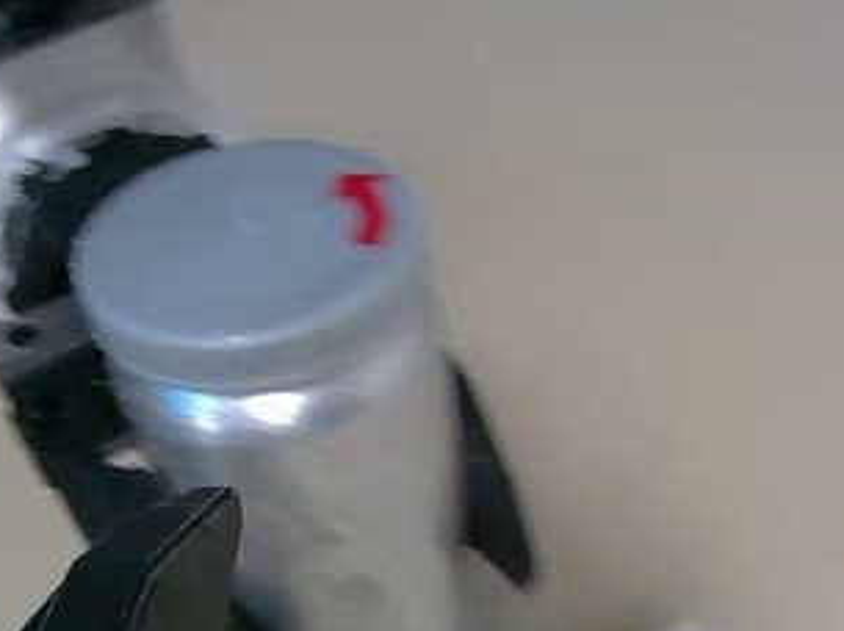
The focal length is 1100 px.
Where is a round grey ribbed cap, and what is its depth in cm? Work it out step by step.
Location: (247, 267)
Opposite edges: (77, 295), (424, 238)
Apparent span = √((424 - 77)² + (295 - 238)²) = 352 px
Real span ≈ 4.4 cm
Distance from the camera = focal length × real span / apparent span = 1100 × 4.4 / 352 = 13.8 cm
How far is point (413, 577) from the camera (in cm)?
16.9
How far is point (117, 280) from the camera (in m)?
0.136
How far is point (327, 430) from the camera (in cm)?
13.7
